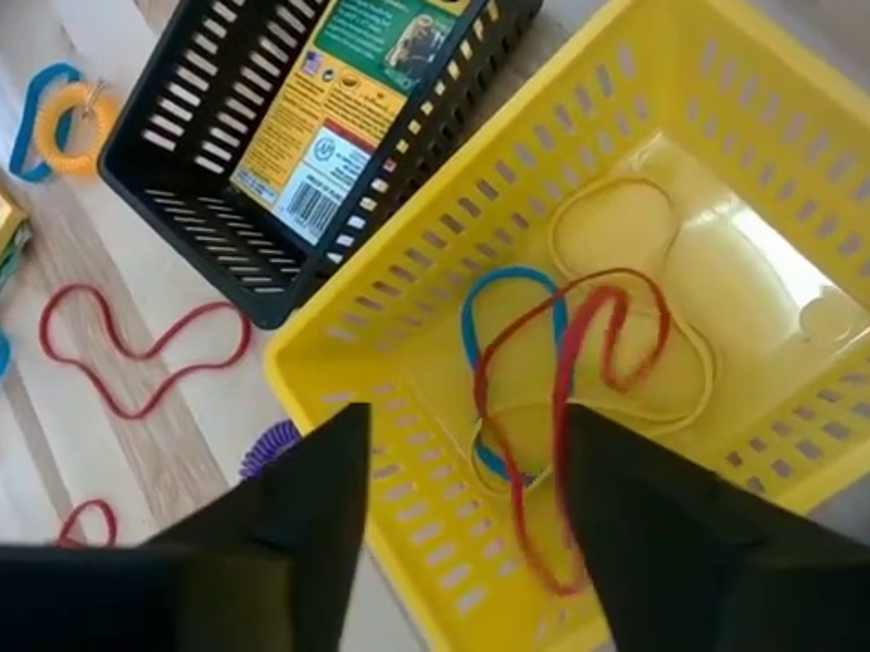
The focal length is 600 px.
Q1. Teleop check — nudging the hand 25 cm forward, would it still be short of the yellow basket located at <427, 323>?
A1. no

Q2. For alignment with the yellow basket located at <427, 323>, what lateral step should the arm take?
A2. left by 0.4 cm

